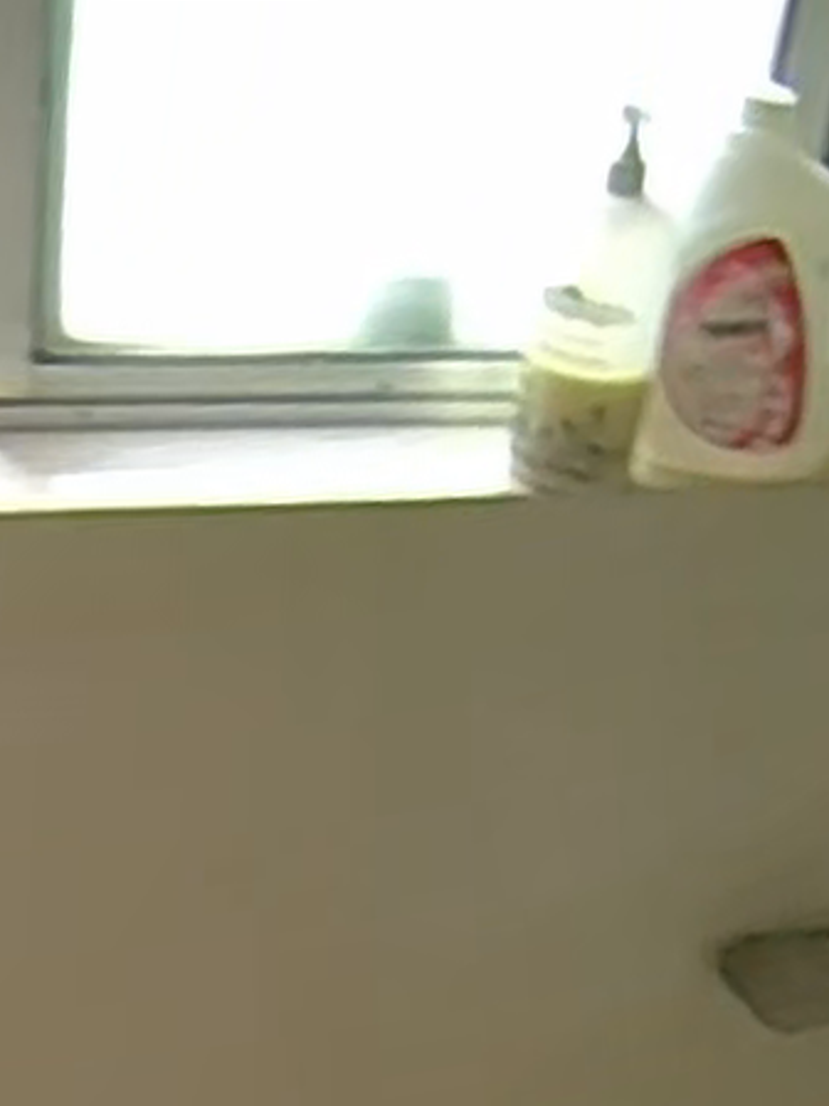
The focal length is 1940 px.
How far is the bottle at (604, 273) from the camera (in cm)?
126.0
